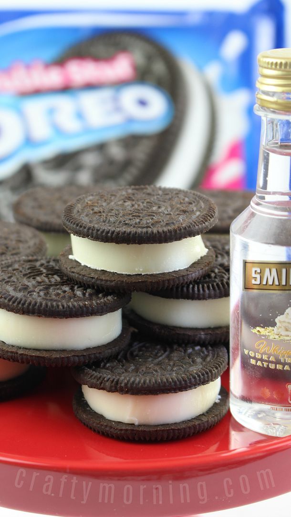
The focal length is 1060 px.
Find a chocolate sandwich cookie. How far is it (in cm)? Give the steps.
Pixel: (153, 391)
Edges: (74, 401), (220, 382)
Span in the image = sqrt((220 - 74)^2 + (401 - 382)^2) = 147 px
Actual span ≈ 4.5 cm
Distance from the camera = focal length * actual span / span in the image = 1060 * 4.5 / 147 = 32.4 cm
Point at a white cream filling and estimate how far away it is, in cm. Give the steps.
Pixel: (152, 404)
Edges: (90, 406), (214, 401)
Span in the image = sqrt((214 - 90)^2 + (406 - 401)^2) = 124 px
Actual span ≈ 3.8 cm
Distance from the camera = focal length * actual span / span in the image = 1060 * 3.8 / 124 = 32.5 cm
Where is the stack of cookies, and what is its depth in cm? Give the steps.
Pixel: (157, 287)
Edges: (142, 188), (165, 438)
Span in the image = sqrt((165 - 142)^2 + (438 - 188)^2) = 251 px
Actual span ≈ 7.8 cm
Distance from the camera = focal length * actual span / span in the image = 1060 * 7.8 / 251 = 32.9 cm
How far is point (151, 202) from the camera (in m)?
0.343
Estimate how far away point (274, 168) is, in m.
0.303
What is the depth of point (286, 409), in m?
0.319
